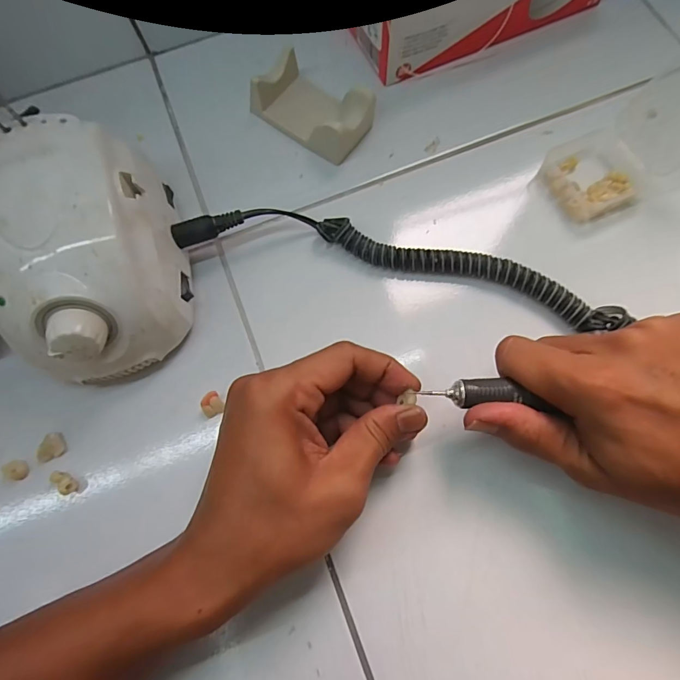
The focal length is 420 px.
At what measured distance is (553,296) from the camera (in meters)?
0.266

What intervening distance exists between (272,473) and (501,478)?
5.61 inches

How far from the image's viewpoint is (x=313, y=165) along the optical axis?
320mm

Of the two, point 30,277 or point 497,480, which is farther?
point 497,480

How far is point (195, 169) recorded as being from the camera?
1.062 ft

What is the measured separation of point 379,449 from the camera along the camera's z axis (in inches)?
8.45

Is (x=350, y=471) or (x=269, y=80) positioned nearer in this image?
(x=350, y=471)

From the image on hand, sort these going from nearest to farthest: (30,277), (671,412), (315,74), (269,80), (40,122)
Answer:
(671,412), (30,277), (40,122), (269,80), (315,74)

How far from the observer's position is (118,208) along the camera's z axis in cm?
23.1

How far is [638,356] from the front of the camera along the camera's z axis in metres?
0.190

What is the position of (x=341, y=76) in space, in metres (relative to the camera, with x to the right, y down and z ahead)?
(0.001, -0.220, 0.347)

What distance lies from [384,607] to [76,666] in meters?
0.147

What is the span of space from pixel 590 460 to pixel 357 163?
25.0 centimetres

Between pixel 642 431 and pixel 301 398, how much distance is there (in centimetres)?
15.2

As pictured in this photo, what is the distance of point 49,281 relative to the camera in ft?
0.709

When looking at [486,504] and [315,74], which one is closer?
[486,504]

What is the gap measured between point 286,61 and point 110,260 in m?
0.207

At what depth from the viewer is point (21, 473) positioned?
25.7 cm

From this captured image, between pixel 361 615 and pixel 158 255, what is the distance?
236mm

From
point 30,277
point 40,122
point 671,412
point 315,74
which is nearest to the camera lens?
point 671,412

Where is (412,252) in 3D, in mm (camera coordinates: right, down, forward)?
(48, -59, 280)

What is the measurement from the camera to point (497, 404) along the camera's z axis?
0.708 ft

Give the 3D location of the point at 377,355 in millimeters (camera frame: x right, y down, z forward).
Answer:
(20, 8, 225)
